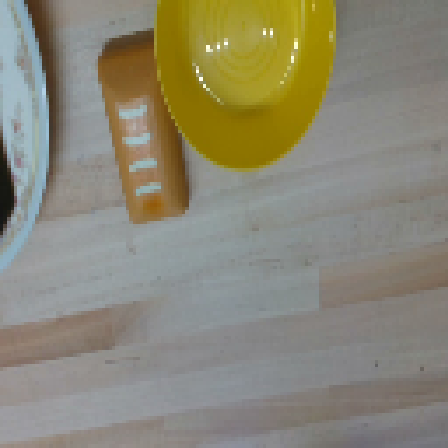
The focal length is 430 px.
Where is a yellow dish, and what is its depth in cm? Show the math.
Pixel: (243, 82)
Edges: (162, 85), (327, 85)
Size in the image = 327 - 162 = 165 px
Real size ~ 11.7 cm
Depth = focal length * real size / size in the image = 430 * 11.7 / 165 = 30.5 cm
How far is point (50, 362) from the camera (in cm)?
42.2
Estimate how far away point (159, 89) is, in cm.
31.9
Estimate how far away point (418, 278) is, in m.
0.387
